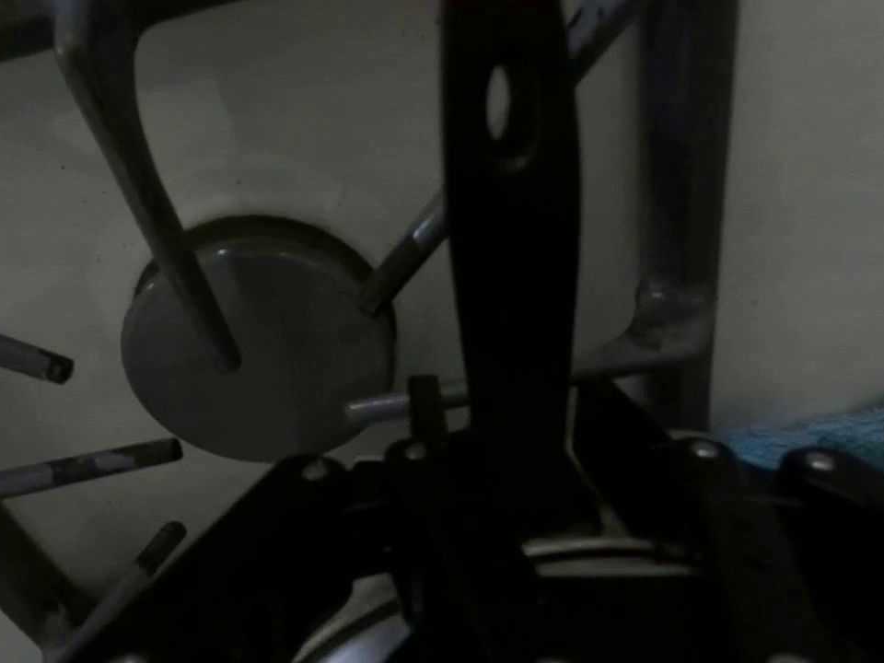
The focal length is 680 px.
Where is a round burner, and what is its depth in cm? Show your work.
Pixel: (261, 412)
Edges: (122, 339), (394, 339)
Apparent size = 394 − 122 = 272 px
True size ≈ 8.1 cm
Distance from the camera = focal length × true size / apparent size = 680 × 8.1 / 272 = 20.2 cm
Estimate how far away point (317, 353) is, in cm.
20.1
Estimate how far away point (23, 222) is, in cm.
19.9
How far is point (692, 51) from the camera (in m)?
0.15
